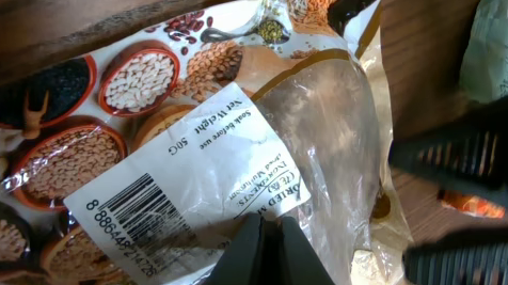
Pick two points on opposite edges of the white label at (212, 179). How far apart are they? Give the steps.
Real size ≈ 5.6 cm
Opposite edges: (108, 256), (275, 134)
Apparent size = sqrt((275 - 108)^2 + (256 - 134)^2) = 207 px
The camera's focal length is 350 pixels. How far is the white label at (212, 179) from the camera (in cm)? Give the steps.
Depth = focal length * real size / apparent size = 350 * 5.6 / 207 = 9.5 cm
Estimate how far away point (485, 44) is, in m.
0.204
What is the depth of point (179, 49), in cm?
9.8
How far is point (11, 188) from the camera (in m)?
0.082
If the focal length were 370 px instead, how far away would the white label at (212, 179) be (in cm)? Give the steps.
Depth = focal length * real size / apparent size = 370 * 5.6 / 207 = 10.0 cm
